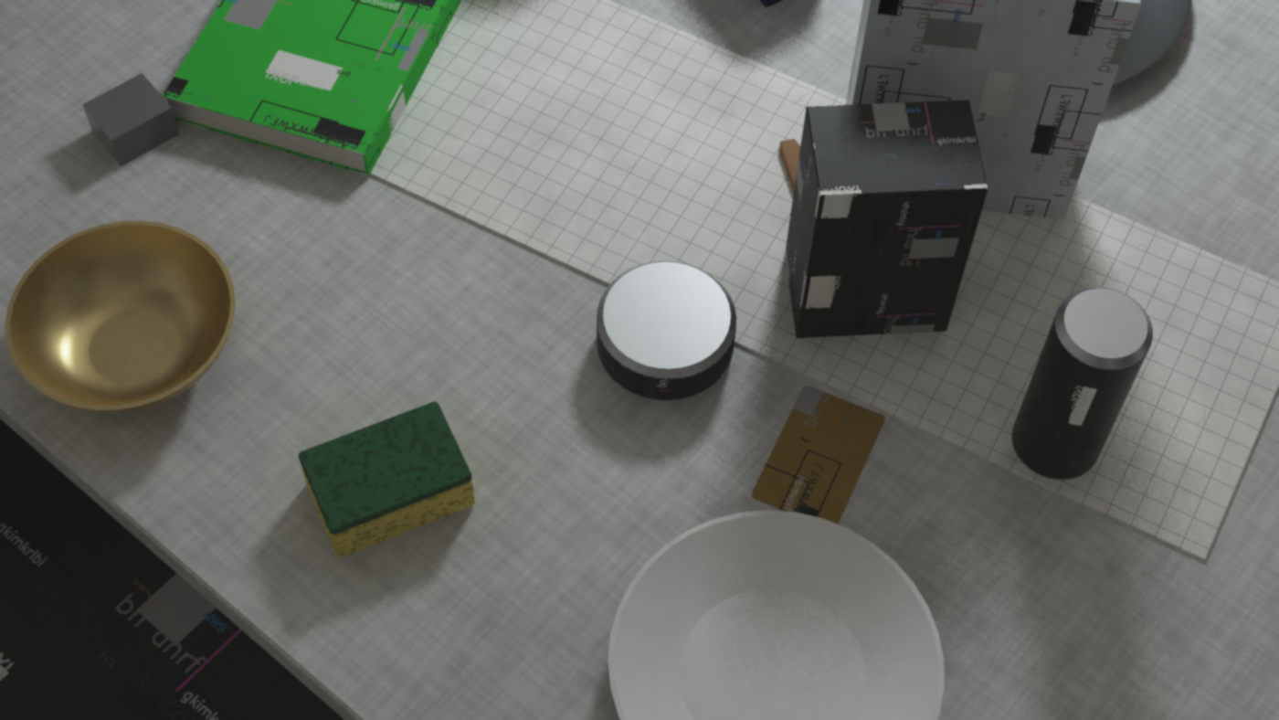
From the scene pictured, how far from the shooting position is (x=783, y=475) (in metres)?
1.105

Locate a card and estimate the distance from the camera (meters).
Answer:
(819, 456), 1.112 meters

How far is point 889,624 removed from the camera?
1.041m

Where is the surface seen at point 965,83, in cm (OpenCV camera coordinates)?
(19.5, -16.5, 110.7)

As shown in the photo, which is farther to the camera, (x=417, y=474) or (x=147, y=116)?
(x=147, y=116)

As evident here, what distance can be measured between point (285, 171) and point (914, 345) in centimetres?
42.5

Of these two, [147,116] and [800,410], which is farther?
[147,116]

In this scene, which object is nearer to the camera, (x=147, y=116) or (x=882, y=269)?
(x=882, y=269)

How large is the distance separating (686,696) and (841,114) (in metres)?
0.340

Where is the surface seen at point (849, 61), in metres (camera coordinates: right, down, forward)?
(0.145, -0.206, 1.278)

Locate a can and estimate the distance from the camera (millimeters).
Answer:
(1081, 382), 1010 millimeters

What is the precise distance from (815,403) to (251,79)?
43.2 centimetres

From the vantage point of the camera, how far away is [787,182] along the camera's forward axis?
1219 mm

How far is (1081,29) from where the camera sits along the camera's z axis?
105.7 cm

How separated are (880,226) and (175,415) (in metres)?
0.436

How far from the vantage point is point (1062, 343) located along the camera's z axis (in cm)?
100.1

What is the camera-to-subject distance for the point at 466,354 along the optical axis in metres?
1.146

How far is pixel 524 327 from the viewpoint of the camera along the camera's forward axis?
45.58 inches

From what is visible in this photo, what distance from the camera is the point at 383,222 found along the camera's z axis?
1199mm
